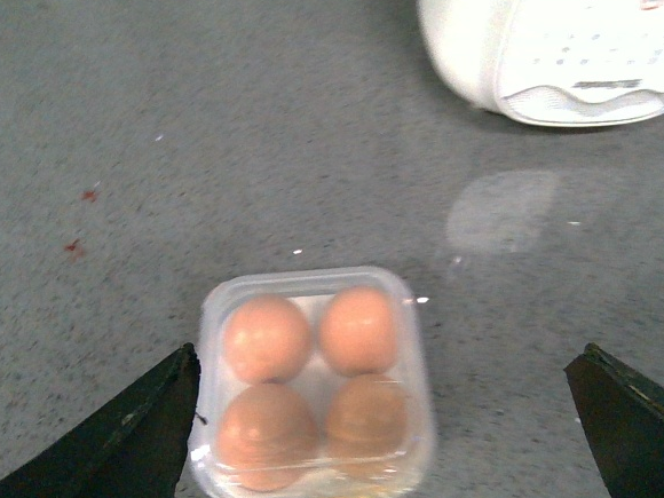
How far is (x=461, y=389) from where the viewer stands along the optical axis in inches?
9.56

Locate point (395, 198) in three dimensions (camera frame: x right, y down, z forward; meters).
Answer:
(0.045, -0.035, 0.321)

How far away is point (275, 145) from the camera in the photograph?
355 mm

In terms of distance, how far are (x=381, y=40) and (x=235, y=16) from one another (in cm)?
15.3

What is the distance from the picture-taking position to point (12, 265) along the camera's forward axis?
29.5 centimetres

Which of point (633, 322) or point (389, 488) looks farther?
point (633, 322)

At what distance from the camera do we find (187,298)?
27.7 centimetres

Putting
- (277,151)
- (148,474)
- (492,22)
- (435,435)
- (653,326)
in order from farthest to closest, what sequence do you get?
(277,151), (492,22), (653,326), (435,435), (148,474)

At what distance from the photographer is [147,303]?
0.905 ft

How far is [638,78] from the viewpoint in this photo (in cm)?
30.2

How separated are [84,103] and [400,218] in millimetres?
286

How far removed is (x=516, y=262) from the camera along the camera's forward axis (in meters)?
0.290

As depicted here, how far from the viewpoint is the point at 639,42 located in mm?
281

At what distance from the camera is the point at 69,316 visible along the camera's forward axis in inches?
10.72

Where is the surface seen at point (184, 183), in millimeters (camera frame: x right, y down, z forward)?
(-106, -47, 333)

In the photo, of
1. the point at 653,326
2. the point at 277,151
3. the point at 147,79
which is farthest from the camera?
the point at 147,79

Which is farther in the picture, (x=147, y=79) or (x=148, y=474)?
(x=147, y=79)

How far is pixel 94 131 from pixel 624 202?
15.92 inches

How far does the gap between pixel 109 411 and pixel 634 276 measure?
308 millimetres

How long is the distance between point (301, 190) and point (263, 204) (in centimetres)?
2.9

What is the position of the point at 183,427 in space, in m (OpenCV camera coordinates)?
(-0.030, 0.036, 0.091)

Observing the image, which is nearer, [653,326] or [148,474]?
[148,474]

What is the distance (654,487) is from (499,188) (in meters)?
0.272
